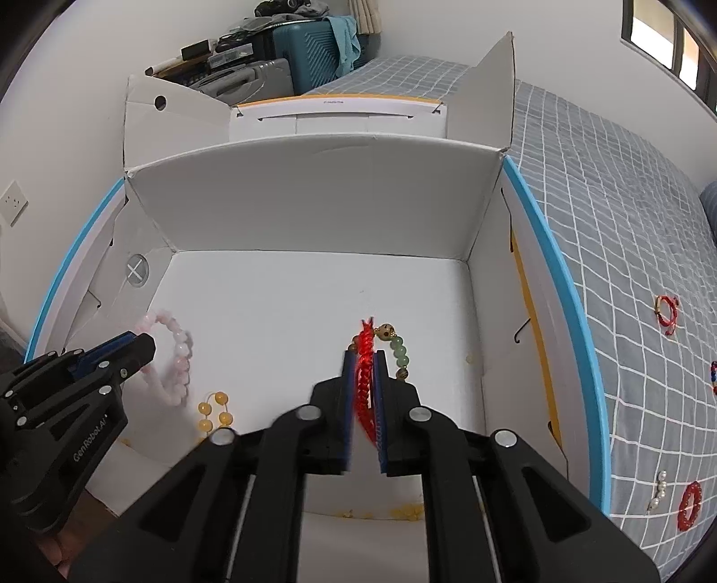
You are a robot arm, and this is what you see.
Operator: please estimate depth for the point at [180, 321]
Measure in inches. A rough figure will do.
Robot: 9 inches
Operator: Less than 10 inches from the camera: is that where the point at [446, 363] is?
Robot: Yes
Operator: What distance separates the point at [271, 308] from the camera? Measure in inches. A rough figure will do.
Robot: 9 inches
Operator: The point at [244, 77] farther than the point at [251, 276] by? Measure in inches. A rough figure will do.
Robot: 11 inches
